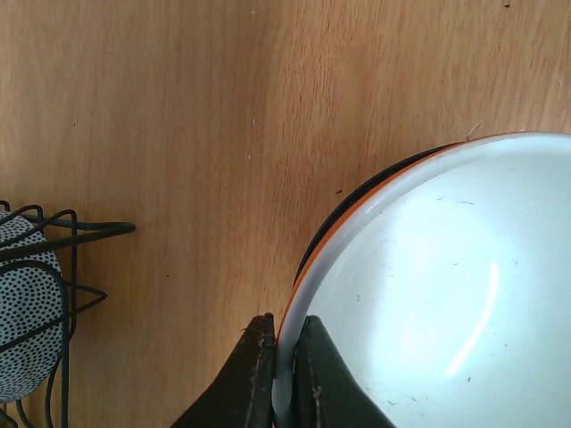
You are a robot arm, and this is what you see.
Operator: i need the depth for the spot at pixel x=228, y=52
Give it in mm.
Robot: About 192 mm.
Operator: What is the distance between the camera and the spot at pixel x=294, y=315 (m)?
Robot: Around 0.082 m.
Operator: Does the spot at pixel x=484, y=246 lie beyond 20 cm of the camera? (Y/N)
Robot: N.
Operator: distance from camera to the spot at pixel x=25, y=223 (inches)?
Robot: 7.8 in.
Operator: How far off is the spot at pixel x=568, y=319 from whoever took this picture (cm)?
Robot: 12.4 cm from the camera.
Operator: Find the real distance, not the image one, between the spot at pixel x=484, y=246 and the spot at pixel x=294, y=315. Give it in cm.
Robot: They're about 8.2 cm apart.
